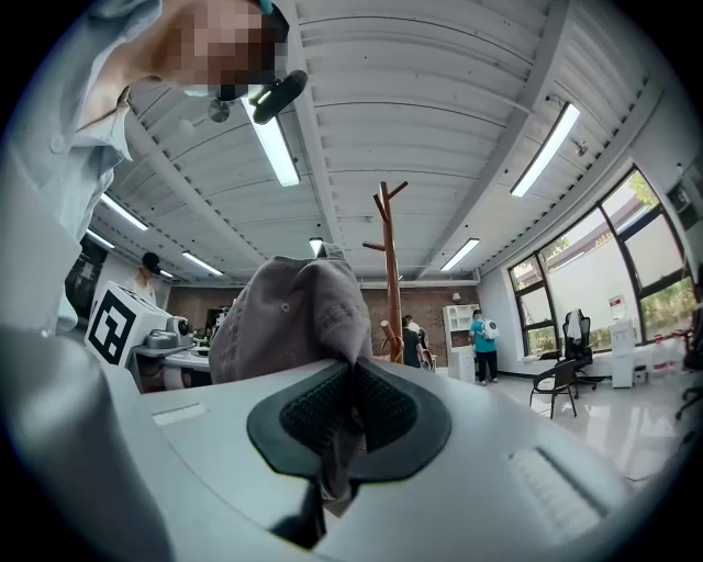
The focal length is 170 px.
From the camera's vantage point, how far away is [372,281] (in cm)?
441.3

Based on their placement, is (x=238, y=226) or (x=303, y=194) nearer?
(x=303, y=194)

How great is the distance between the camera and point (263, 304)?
119mm

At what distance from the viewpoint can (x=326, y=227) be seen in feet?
8.998

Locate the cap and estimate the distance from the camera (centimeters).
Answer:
(291,318), 11.8 centimeters

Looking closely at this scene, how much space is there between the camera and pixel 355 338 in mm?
104

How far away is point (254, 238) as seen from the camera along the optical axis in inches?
117.97

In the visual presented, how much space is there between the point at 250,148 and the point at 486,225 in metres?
3.690

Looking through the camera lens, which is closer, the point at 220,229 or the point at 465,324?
the point at 220,229

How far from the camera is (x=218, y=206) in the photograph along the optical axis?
2.108m

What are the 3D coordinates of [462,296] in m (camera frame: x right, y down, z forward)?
(3.085, 0.521, 4.190)

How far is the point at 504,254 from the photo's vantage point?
3.075 metres

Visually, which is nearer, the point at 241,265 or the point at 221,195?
the point at 221,195

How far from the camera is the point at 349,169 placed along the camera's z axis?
5.653 ft

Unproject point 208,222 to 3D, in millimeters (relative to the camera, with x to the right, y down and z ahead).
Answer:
(-2565, -994, 2302)

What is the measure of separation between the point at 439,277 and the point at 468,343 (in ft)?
6.341

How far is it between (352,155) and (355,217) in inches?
41.08

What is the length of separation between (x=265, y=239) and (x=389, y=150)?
271.3 centimetres
